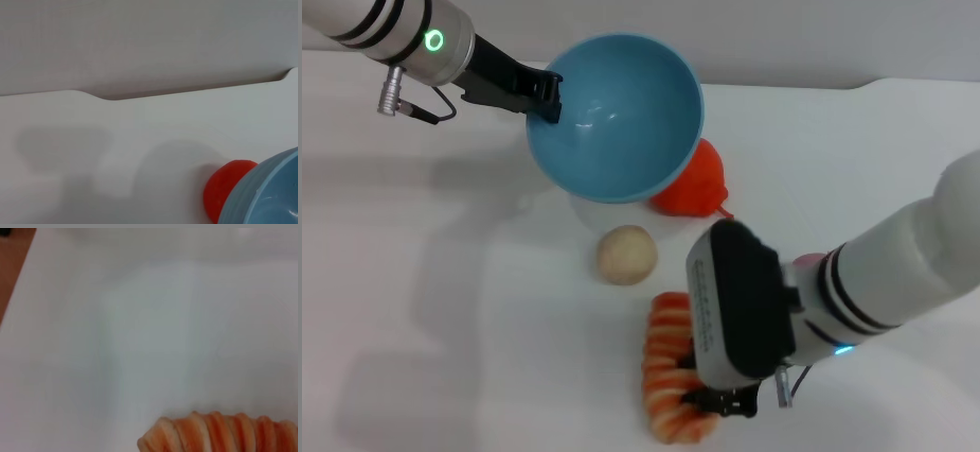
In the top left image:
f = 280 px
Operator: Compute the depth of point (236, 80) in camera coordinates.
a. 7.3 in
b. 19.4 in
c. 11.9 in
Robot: b. 19.4 in
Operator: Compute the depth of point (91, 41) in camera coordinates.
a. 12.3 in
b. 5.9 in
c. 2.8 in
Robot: a. 12.3 in
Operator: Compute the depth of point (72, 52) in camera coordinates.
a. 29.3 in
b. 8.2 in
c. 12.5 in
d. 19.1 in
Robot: c. 12.5 in
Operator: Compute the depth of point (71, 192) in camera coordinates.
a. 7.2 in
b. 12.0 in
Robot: b. 12.0 in
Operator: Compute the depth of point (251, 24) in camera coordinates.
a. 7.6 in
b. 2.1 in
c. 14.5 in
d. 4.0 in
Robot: c. 14.5 in
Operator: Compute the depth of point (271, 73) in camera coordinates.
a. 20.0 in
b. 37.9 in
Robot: a. 20.0 in
